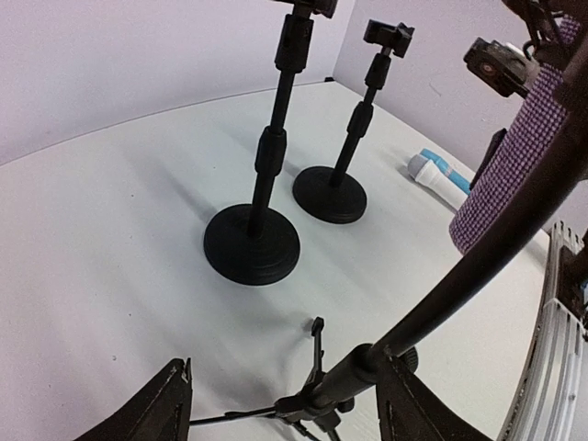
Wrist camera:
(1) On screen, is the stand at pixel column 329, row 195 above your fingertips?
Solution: yes
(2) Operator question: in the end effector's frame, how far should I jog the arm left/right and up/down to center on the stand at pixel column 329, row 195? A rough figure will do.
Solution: 6 centimeters right / 7 centimeters down
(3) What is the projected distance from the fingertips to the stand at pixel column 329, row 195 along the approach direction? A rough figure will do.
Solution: ~34 centimeters
